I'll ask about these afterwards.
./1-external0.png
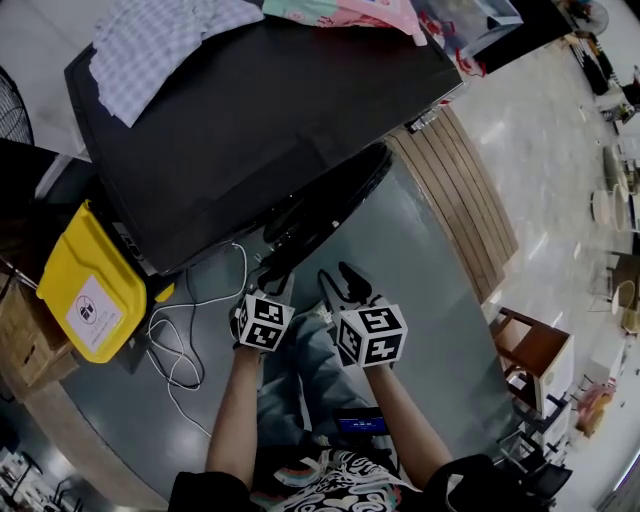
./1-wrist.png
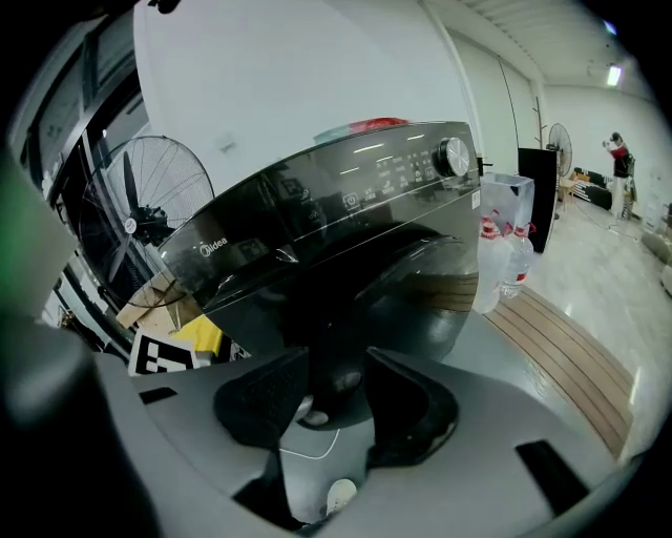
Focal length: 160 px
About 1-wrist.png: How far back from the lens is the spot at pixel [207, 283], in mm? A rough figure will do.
about 197 millimetres
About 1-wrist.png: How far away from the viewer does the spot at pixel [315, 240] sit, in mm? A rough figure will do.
about 198 millimetres
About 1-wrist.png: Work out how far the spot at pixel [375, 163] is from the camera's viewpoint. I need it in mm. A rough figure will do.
about 173 millimetres
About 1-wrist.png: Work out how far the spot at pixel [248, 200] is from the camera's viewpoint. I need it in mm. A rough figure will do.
about 161 millimetres
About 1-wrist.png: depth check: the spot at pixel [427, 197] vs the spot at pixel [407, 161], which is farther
the spot at pixel [427, 197]
